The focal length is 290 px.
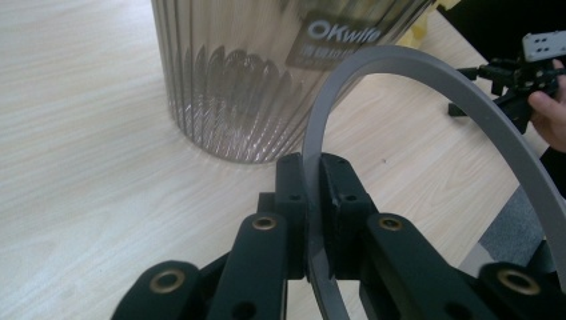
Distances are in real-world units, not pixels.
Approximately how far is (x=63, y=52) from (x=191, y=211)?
216 mm

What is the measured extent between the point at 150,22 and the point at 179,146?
0.174 meters

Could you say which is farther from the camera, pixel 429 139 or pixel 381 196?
pixel 429 139

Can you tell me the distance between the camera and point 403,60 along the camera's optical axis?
16.8cm

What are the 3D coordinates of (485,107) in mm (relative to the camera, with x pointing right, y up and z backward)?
(130, 34, -184)

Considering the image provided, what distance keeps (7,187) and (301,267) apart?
0.275m

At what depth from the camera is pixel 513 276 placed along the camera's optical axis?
0.191 feet

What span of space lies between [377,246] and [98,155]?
0.916 ft

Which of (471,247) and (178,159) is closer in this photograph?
(178,159)

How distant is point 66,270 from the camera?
0.730ft

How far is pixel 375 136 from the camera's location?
391 mm

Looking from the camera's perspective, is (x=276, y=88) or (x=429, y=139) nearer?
(x=276, y=88)

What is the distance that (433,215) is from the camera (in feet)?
1.189

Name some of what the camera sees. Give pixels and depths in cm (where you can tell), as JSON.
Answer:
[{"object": "grey ring", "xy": [407, 74]}, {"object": "bin", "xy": [267, 74], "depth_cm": 17.6}]

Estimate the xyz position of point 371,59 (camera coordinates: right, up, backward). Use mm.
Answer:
(46, 53, -152)

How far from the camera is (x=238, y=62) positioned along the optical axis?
0.171 meters

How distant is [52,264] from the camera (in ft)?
0.726

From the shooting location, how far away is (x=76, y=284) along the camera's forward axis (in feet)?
0.725
